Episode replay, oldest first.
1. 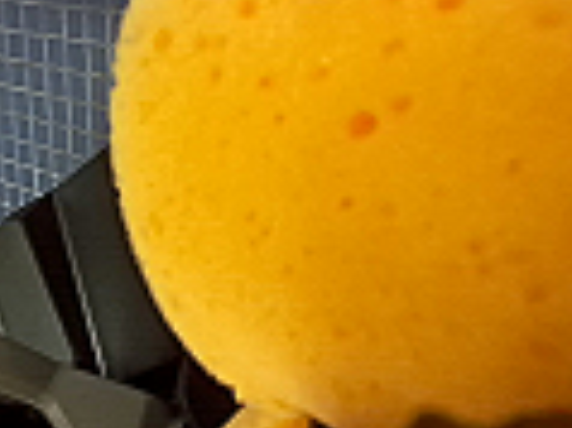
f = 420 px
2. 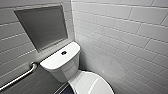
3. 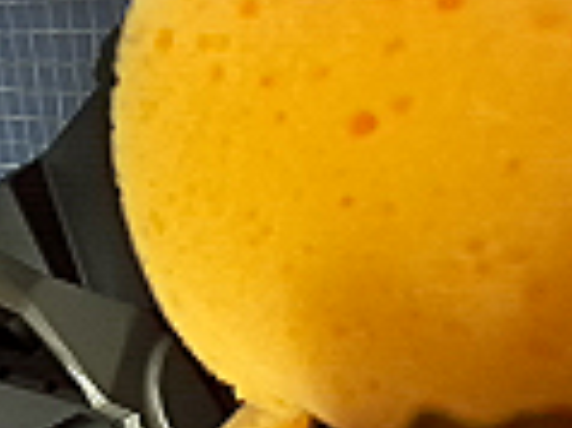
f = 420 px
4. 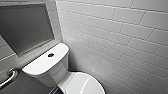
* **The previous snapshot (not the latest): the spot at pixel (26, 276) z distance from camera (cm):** 29
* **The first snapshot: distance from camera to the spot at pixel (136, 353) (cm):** 44
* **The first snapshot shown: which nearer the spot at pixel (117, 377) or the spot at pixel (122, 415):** spot at pixel (122, 415)
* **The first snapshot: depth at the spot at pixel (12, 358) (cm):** 30
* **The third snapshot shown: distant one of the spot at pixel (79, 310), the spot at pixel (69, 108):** spot at pixel (69, 108)
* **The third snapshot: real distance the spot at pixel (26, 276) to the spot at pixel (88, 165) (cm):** 20
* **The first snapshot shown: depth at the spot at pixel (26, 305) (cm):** 50
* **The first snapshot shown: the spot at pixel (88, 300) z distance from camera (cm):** 48
